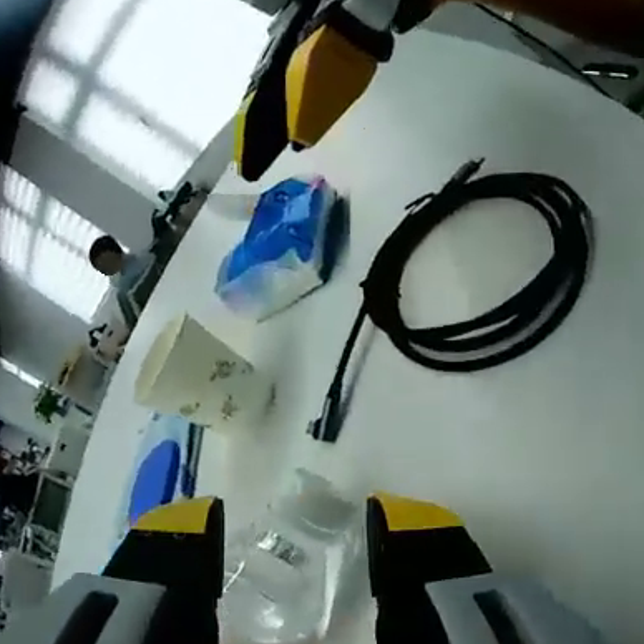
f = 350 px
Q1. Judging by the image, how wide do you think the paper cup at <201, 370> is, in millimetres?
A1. Roughly 57mm.

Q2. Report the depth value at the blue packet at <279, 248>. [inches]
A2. Depth: 11.1in.

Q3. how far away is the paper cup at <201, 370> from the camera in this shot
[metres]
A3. Roughly 0.214m from the viewpoint.

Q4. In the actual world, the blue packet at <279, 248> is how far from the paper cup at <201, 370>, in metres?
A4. 0.124m

